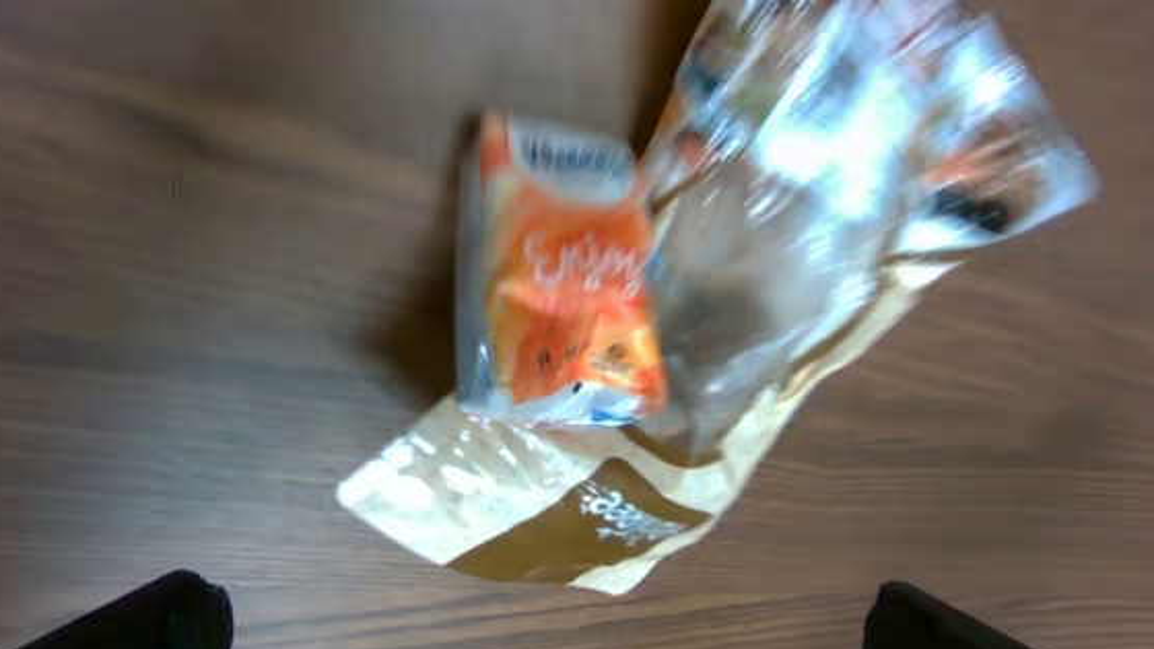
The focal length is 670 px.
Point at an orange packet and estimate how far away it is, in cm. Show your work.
Location: (561, 289)
Edge pixels: (559, 130), (559, 423)
Apparent span = 423 - 130 = 293 px
Real span ≈ 7.5 cm
Distance = focal length × real span / apparent span = 670 × 7.5 / 293 = 17.2 cm
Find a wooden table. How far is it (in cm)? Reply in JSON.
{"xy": [114, 289], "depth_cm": 18.3}
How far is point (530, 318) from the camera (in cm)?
15.8
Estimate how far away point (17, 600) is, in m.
0.218
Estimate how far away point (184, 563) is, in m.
0.228
